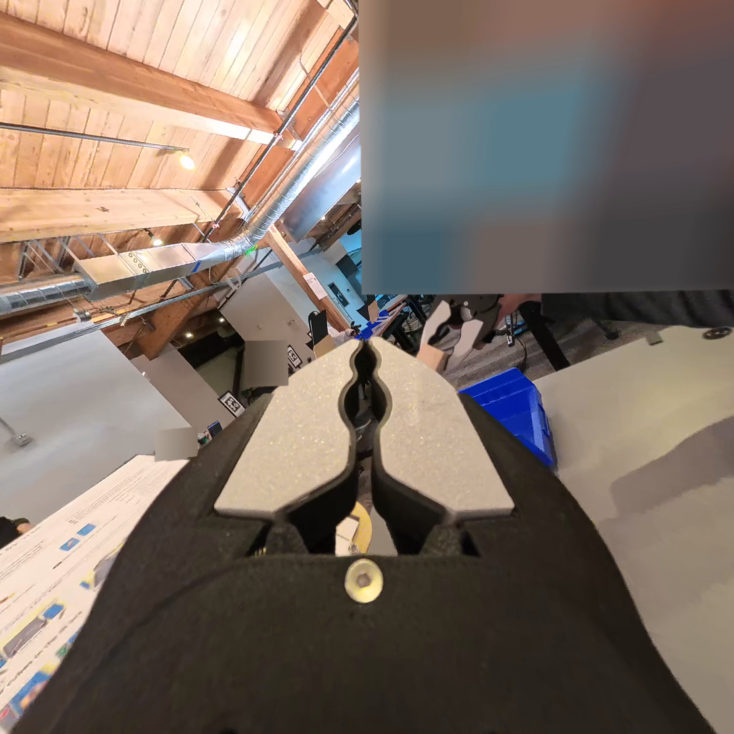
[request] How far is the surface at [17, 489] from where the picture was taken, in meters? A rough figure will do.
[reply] 3.02 m or so.
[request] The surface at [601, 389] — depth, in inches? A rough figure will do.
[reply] That's 23 in.
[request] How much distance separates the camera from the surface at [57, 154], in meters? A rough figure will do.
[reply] Close to 2.44 m.
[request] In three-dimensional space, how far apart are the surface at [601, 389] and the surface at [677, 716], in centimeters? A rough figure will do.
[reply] Best guess: 67 cm.
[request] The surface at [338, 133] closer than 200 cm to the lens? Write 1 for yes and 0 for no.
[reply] 0
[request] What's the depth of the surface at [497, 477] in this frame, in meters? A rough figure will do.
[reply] Maybe 0.07 m.
